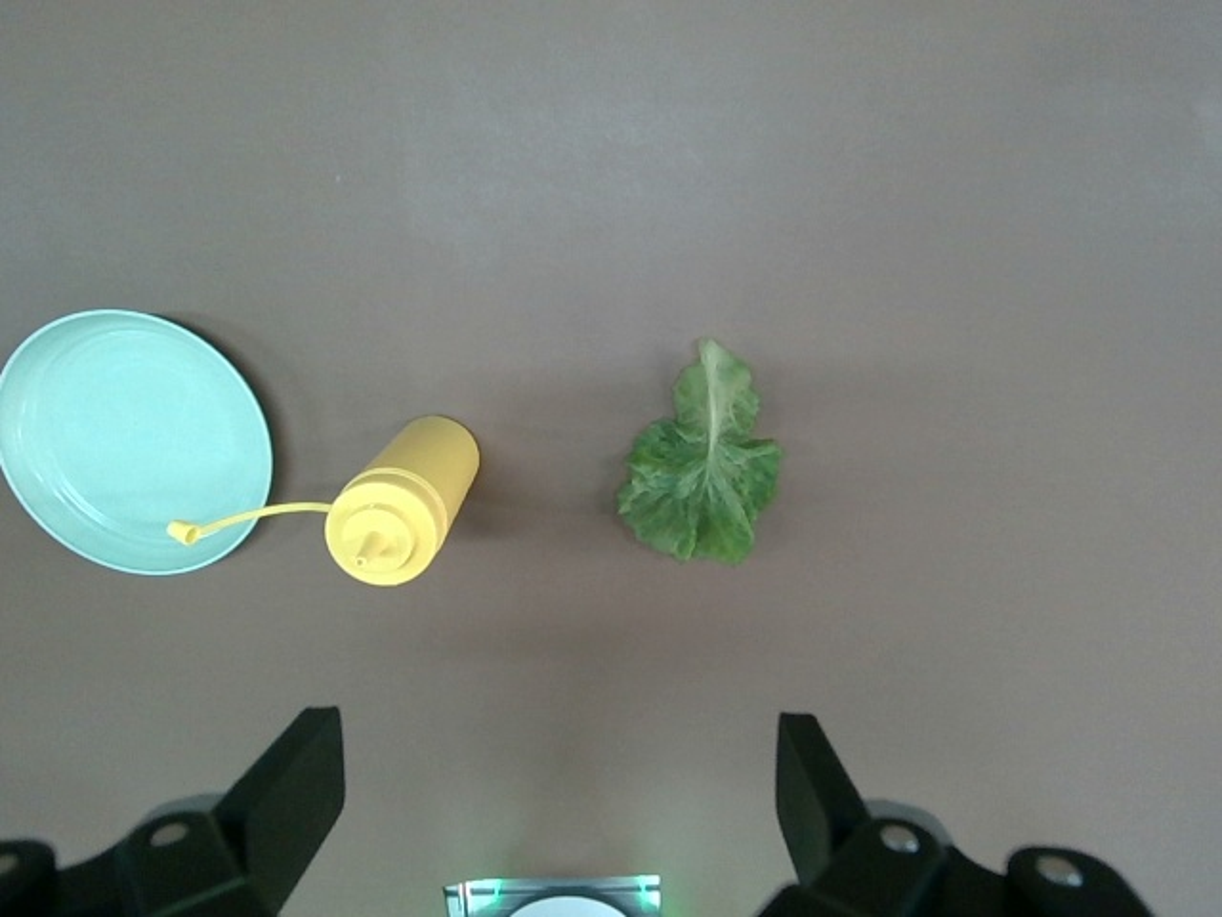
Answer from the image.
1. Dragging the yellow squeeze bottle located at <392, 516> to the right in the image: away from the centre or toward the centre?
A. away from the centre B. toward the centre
B.
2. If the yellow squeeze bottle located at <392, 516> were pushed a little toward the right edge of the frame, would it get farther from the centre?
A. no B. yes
A.
